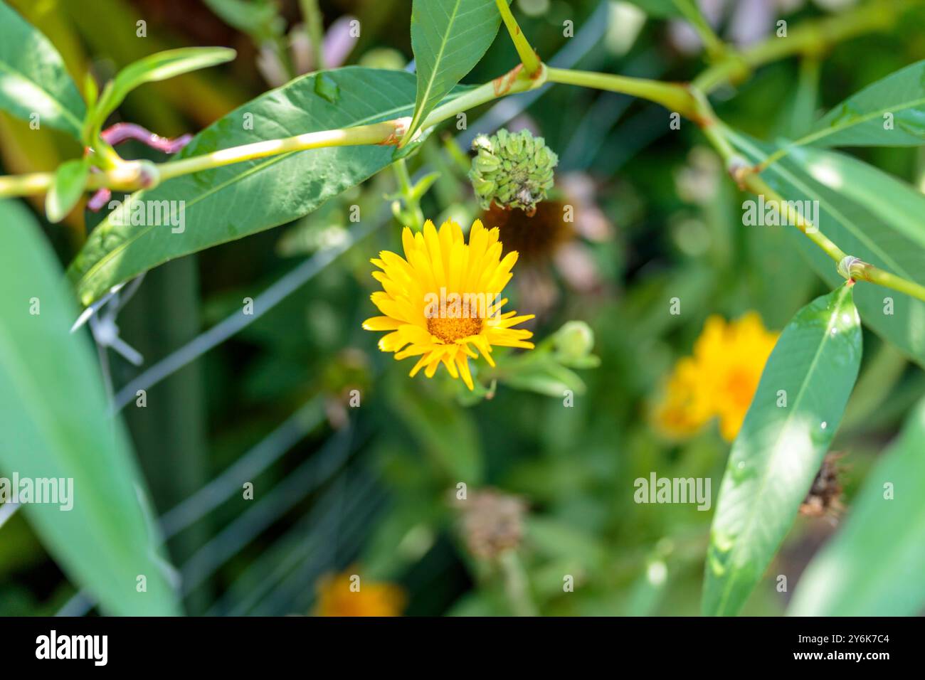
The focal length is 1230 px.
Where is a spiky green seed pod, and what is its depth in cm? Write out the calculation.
Pixel: (511, 170)
Opposite edges: (471, 169), (552, 170)
Size in the image = sqrt((552 - 471)^2 + (170 - 169)^2) = 81 px
True size ≈ 2.5 cm
Distance = focal length * true size / size in the image = 1230 * 2.5 / 81 = 38.0 cm
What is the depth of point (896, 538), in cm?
33.1
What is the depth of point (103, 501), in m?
0.290
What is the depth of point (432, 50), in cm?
36.2
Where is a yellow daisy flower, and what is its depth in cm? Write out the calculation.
Pixel: (446, 300)
Opposite edges: (429, 220), (470, 388)
Size in the image = sqrt((470 - 429)^2 + (388 - 220)^2) = 173 px
True size ≈ 5.3 cm
Distance = focal length * true size / size in the image = 1230 * 5.3 / 173 = 37.7 cm
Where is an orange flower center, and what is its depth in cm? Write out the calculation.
Pixel: (454, 328)
Opposite edges: (427, 328), (482, 326)
Size in the image = sqrt((482 - 427)^2 + (328 - 326)^2) = 55 px
True size ≈ 1.7 cm
Distance = focal length * true size / size in the image = 1230 * 1.7 / 55 = 38.0 cm
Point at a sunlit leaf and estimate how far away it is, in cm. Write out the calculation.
Pixel: (249, 181)
Opposite edges: (74, 283), (413, 77)
Size in the image = sqrt((413 - 74)^2 + (283 - 77)^2) = 397 px
True size ≈ 11.8 cm
Distance = focal length * true size / size in the image = 1230 * 11.8 / 397 = 36.6 cm
